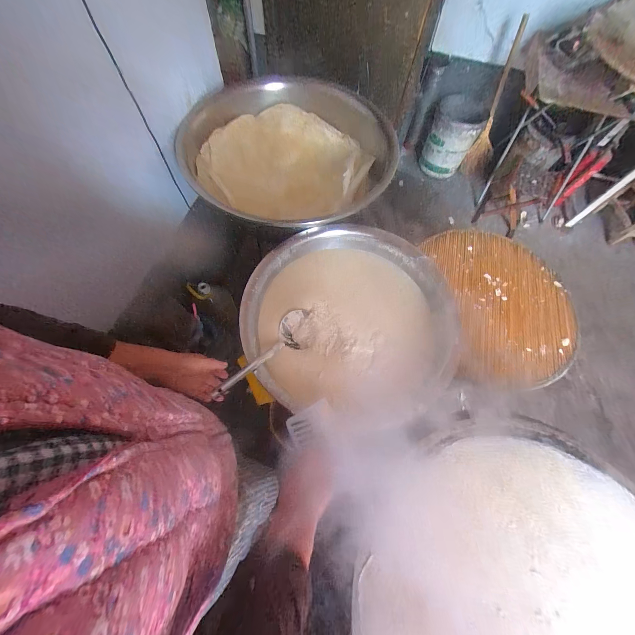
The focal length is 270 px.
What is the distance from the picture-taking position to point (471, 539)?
1.525 ft

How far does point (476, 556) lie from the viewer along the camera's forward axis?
17.89 inches

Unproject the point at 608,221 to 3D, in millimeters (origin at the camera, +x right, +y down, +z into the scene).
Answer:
(1827, -600, 1672)

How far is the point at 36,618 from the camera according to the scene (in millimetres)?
118

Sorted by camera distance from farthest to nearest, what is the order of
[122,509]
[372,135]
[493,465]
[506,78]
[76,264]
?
[506,78] > [372,135] > [76,264] > [493,465] > [122,509]

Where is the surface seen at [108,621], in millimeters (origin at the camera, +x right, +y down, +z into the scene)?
(-107, 156, 137)

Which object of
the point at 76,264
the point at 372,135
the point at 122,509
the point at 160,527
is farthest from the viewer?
the point at 372,135

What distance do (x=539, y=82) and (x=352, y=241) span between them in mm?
1483

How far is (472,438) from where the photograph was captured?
55.0cm

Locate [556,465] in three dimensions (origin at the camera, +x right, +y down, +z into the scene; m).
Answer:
(0.480, 0.297, 0.535)

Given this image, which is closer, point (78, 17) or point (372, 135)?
point (78, 17)

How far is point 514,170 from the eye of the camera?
1694mm

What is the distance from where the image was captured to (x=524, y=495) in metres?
0.50

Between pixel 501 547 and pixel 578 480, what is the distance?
0.723ft

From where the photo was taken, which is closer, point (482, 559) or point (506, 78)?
point (482, 559)

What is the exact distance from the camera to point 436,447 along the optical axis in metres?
0.54

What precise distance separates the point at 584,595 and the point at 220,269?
126.1 cm

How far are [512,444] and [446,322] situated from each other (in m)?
0.30

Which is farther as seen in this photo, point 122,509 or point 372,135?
point 372,135

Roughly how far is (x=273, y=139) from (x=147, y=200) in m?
0.52

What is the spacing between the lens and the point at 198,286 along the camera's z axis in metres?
1.08

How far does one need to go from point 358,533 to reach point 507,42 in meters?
2.40

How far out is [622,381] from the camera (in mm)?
1590
